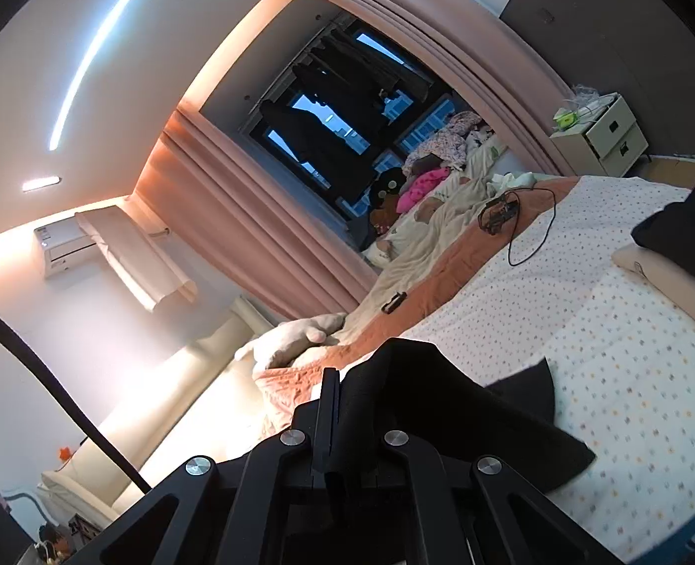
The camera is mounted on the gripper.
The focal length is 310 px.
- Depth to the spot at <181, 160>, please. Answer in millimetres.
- 1878 mm.
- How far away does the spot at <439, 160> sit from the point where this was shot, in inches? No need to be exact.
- 70 in.
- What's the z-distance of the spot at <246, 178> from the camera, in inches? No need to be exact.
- 74 in.
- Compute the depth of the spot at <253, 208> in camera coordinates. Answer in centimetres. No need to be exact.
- 194 cm.
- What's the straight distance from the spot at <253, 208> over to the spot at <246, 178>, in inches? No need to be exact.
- 8 in.
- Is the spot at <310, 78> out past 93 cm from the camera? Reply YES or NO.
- YES.
